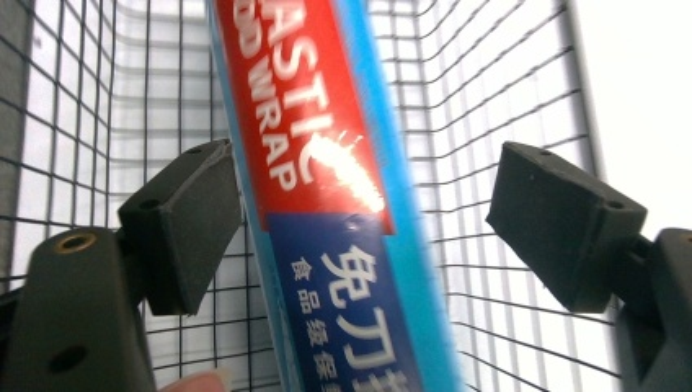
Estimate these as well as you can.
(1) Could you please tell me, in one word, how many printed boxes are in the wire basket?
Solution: One
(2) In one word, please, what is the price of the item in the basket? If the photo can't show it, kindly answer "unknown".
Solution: Unknown
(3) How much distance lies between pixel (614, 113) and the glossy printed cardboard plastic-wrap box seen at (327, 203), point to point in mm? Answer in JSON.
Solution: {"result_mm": 201}
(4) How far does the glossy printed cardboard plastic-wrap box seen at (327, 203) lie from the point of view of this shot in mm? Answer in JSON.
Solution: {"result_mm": 93}
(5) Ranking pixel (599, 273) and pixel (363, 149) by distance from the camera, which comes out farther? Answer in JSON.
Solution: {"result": "pixel (363, 149)"}
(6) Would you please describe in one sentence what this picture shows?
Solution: A long blue and red box labelled as food wrap, with Chinese text on a dark blue panel, sits in a dark wire basket between two black gripper fingers, with a fingertip visible at the bottom edge.
